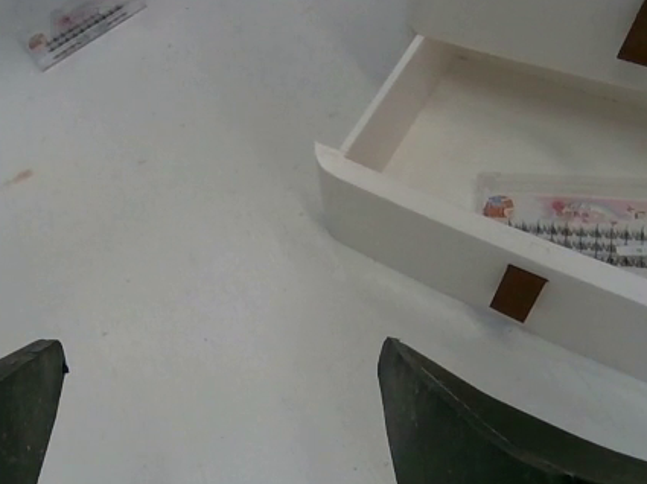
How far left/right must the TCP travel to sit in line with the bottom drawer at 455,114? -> 6.1 in to the right
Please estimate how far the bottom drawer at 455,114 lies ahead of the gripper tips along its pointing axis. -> approx. 11.2 in
